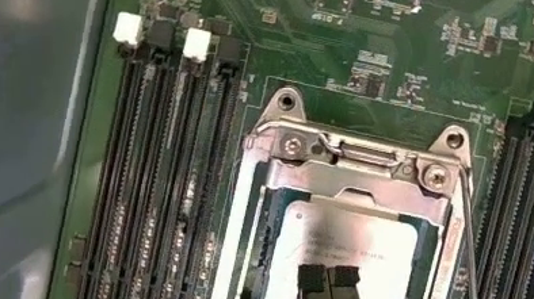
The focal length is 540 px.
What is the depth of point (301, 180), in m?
0.168
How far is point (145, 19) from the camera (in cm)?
17.2
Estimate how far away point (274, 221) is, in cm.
17.2
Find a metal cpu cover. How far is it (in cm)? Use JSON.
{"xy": [358, 196], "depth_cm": 16.9}
